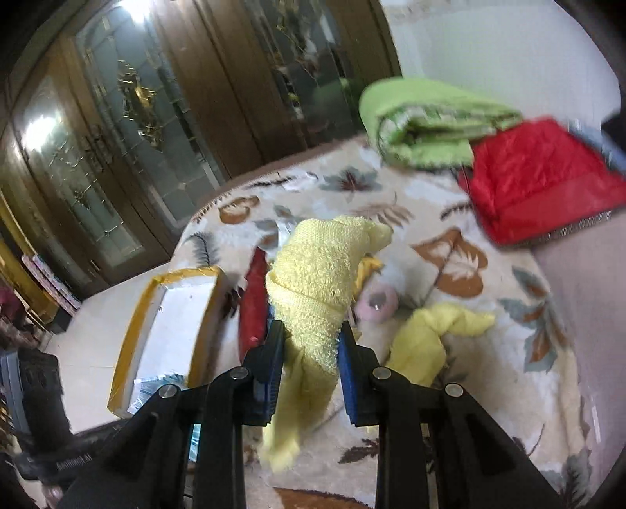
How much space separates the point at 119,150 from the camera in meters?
0.916

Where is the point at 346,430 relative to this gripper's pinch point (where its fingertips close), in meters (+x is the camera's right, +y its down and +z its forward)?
(0.037, 0.139, 0.082)

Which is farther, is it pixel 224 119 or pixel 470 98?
pixel 224 119

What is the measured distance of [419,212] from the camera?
39.9cm

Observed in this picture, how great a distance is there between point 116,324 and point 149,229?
0.679m

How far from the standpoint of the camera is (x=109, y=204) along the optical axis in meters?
1.119

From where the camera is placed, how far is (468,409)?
48mm

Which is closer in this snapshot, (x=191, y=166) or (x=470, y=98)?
(x=470, y=98)

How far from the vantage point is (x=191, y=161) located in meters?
1.060

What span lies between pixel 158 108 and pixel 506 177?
1352 mm

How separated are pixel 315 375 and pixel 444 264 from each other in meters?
0.296

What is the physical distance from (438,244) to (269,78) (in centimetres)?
100.2

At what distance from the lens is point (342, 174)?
573mm

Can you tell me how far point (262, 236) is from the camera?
0.480 meters

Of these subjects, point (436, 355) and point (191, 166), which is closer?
point (436, 355)

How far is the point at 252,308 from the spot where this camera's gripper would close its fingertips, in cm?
18.2

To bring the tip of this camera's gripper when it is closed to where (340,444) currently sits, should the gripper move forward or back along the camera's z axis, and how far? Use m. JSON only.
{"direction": "forward", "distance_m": 0.071}

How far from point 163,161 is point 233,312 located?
1.124 metres

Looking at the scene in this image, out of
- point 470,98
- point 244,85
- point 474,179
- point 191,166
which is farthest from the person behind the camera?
point 191,166

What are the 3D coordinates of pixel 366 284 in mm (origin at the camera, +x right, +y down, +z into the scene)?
(81, 27, 336)

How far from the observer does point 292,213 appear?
20.11 inches

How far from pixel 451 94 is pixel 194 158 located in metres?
1.154

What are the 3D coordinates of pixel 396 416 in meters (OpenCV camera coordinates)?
(0.023, 0.039, 0.051)

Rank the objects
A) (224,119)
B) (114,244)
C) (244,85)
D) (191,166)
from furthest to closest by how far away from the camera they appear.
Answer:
(114,244), (191,166), (224,119), (244,85)

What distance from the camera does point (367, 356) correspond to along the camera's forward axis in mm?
88

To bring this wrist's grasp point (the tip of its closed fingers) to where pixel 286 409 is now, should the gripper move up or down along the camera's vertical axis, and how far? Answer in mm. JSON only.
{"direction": "down", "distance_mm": 32}

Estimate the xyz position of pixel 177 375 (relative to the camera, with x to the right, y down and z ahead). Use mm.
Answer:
(-192, 159, 285)
